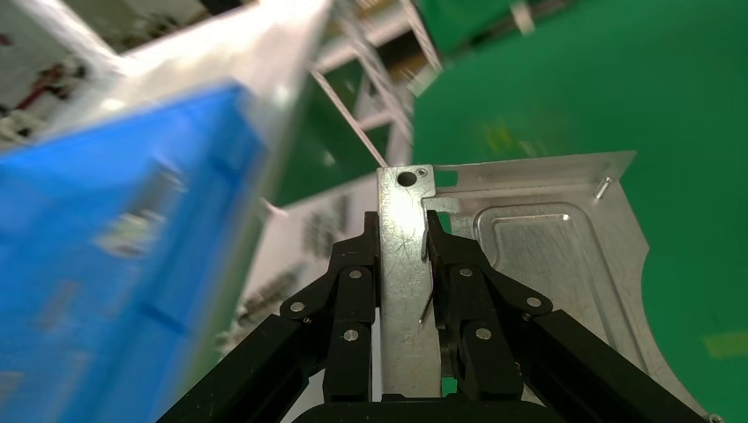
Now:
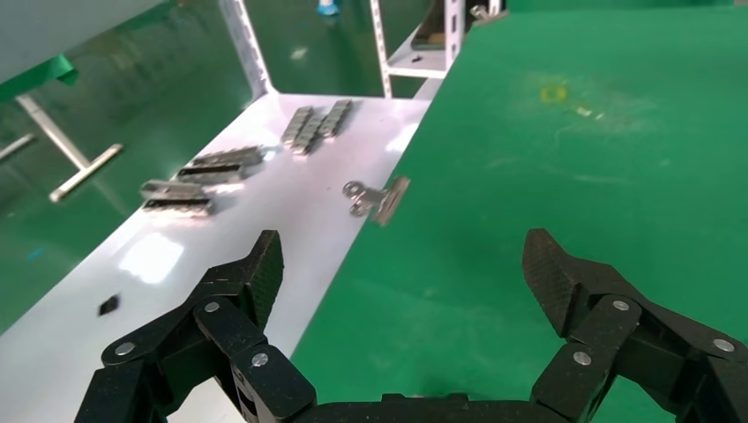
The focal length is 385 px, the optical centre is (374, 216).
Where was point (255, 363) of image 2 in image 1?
on the gripper
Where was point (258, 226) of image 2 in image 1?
hidden
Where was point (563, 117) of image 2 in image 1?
[518, 159]
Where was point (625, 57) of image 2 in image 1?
[548, 79]
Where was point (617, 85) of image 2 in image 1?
[551, 110]
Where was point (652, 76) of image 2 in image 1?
[575, 89]
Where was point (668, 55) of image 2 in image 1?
[580, 63]
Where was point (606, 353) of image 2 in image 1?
on the gripper
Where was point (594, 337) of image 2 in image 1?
on the gripper
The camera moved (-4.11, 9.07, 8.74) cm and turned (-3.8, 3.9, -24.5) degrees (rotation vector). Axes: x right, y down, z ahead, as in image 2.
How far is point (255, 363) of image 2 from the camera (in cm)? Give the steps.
In image 1: it moves with the camera, so can't triangulate
Depth by eye ≈ 8.7 cm
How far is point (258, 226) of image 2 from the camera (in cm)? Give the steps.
In image 1: hidden, so can't triangulate
Depth by eye ≈ 56.8 cm
